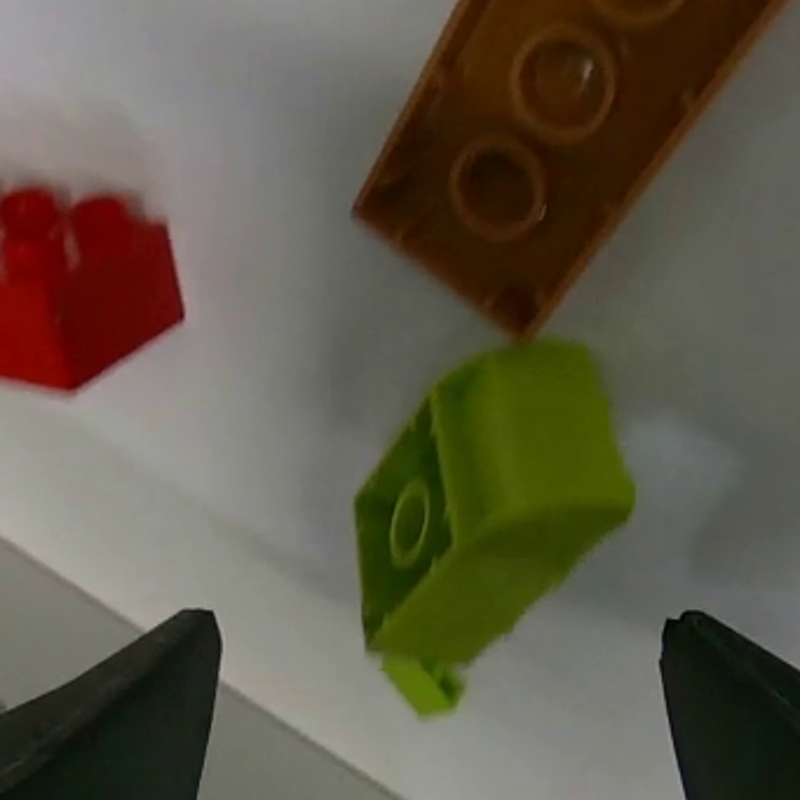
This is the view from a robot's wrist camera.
does moving the small lime green brick seen at column 430, row 688 to the tiny lime green brick seen at column 503, row 482 mean bringing it closer to the camera or farther from the camera?
[a] farther [b] closer
[b]
Up or down: where is the tiny lime green brick seen at column 503, row 482 in the image relative to the small lime green brick seen at column 430, row 688?
[a] up [b] down
[a]
